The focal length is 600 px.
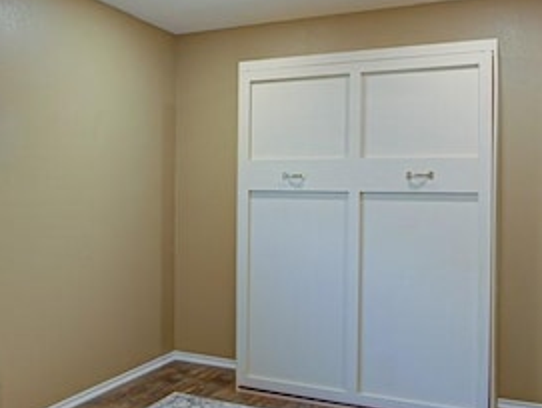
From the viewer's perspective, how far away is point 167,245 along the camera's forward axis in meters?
4.42

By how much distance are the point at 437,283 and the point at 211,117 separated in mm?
2020

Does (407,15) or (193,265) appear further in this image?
(193,265)

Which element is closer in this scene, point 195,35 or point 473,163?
point 473,163

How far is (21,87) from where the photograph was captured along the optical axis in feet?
10.1

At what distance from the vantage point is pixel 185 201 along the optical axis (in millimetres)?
4479

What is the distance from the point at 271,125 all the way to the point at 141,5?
3.69 feet

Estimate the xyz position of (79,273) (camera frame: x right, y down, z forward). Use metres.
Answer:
(-1.15, 0.41, 3.54)

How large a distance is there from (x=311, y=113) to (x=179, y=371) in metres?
2.05

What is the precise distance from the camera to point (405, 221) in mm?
3405

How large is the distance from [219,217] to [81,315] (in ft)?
4.11

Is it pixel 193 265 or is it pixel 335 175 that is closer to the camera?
pixel 335 175

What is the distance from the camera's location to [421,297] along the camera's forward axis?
3.38m

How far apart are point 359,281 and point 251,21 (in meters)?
1.94

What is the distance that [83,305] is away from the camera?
357 cm

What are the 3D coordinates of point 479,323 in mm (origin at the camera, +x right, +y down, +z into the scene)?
(1109, 635, 3241)

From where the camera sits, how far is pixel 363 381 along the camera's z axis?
3524mm

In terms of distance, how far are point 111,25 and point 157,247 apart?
1567 millimetres

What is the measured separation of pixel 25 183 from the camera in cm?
313

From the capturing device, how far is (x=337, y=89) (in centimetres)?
355

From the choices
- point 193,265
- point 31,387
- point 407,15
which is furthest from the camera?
point 193,265

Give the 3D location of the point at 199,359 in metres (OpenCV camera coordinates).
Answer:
(-0.54, 1.15, 4.44)

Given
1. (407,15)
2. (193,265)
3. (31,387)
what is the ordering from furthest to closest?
(193,265) > (407,15) > (31,387)
